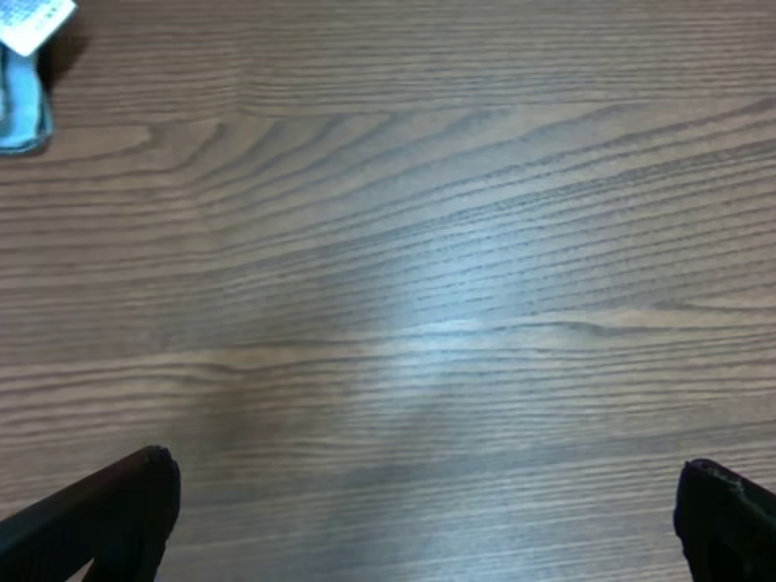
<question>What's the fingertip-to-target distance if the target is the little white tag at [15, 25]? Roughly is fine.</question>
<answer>About 11 inches.</answer>
